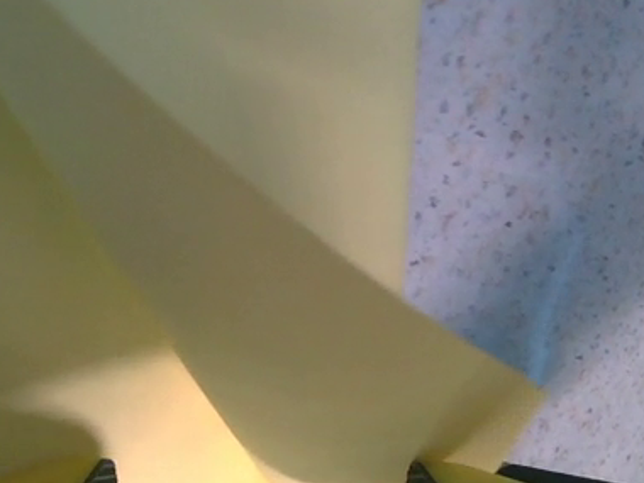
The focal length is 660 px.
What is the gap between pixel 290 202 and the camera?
100 millimetres

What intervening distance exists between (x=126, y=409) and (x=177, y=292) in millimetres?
18

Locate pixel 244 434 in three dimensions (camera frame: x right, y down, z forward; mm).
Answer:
(-13, 32, 109)

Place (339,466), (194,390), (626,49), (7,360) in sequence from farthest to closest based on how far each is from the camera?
(626,49) > (339,466) > (194,390) > (7,360)

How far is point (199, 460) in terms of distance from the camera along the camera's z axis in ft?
0.34

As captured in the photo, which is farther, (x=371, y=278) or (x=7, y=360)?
(x=371, y=278)

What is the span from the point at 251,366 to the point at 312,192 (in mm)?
29

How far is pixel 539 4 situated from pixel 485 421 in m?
0.08

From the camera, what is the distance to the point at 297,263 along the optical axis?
0.339ft

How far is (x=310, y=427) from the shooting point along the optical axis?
11.3 cm

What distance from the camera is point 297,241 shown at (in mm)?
102

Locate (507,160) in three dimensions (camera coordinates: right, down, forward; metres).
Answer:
(0.039, -0.017, 0.143)

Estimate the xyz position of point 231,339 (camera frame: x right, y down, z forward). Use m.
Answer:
(-0.014, 0.015, 0.098)

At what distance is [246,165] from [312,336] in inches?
1.27

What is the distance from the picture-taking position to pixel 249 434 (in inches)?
4.28

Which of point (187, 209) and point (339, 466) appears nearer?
point (187, 209)

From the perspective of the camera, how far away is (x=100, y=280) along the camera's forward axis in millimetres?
80

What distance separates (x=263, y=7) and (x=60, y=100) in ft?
0.10

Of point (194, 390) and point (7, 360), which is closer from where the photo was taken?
point (7, 360)

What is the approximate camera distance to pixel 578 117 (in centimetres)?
16.0

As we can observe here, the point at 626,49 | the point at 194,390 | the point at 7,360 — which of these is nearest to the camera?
the point at 7,360

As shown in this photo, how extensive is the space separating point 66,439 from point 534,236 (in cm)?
12.0

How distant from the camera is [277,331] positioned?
4.05 inches
